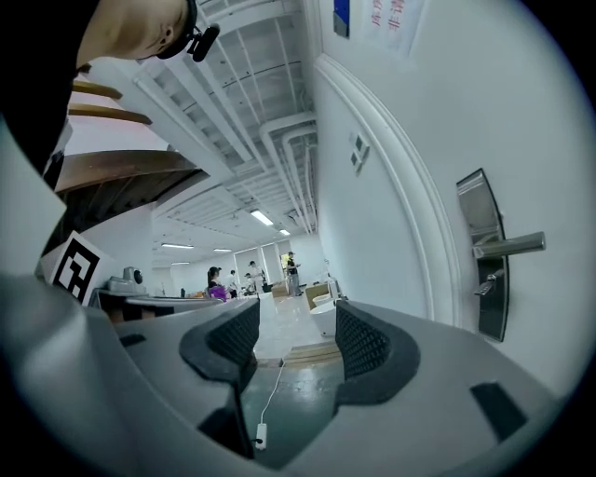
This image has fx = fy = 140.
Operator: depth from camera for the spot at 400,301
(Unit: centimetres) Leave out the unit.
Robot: 50.5
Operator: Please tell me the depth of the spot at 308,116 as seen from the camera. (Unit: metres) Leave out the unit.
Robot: 1.036
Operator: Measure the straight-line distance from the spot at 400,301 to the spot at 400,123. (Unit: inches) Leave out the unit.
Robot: 26.3
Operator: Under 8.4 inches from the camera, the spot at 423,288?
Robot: Nope.
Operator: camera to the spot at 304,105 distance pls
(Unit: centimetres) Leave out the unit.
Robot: 102.1
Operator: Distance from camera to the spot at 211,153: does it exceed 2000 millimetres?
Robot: Nope.
